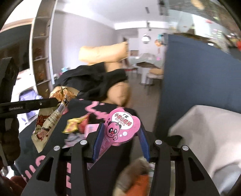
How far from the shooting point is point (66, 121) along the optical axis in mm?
415

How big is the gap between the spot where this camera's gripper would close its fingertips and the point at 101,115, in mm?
376

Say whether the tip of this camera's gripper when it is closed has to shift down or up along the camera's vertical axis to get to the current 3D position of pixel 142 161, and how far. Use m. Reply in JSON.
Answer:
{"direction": "down", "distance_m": 0.154}

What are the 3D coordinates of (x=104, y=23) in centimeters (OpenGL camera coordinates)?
(-67.1, 325.3, -281.7)

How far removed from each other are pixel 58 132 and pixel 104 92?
427mm

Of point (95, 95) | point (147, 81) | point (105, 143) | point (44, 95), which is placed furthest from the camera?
point (147, 81)

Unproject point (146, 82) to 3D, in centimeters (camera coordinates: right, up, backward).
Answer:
(72.4, 54.0, -256.7)

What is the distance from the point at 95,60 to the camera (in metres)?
1.035

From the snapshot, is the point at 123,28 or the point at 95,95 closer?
the point at 95,95

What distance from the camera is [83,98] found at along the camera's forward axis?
62.6cm

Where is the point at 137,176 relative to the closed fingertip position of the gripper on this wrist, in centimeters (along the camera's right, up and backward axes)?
(4.7, -18.8, -8.1)

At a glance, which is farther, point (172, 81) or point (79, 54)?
point (79, 54)

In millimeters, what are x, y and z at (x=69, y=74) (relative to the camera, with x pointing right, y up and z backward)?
(-456, 245, -718)

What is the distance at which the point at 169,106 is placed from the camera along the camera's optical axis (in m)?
0.375

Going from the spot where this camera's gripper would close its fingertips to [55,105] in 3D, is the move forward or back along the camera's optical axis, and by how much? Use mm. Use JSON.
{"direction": "forward", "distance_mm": 26}

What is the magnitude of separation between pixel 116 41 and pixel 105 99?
175.90 inches

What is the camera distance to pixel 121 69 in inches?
26.72

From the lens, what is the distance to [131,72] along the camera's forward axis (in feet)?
12.603

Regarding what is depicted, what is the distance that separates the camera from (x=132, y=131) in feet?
0.342

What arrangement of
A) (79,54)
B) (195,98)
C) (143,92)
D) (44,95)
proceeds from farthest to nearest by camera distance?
(143,92)
(44,95)
(79,54)
(195,98)

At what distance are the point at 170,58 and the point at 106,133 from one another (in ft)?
1.128

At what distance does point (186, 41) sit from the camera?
231 millimetres

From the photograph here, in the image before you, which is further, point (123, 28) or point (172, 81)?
point (123, 28)

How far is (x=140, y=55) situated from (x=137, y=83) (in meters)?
0.918

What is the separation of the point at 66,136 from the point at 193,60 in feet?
1.991

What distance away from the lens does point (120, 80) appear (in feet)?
2.119

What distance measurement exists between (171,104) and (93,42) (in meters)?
3.319
